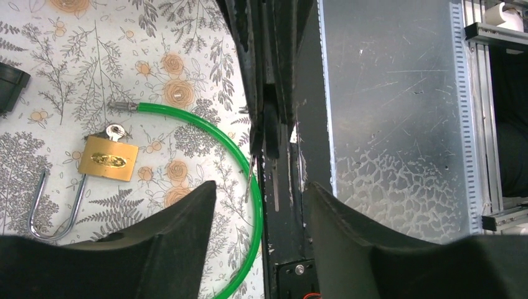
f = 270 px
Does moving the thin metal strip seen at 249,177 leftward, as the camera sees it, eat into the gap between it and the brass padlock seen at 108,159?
yes
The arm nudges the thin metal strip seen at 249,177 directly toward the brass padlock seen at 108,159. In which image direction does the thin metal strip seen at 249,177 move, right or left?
left
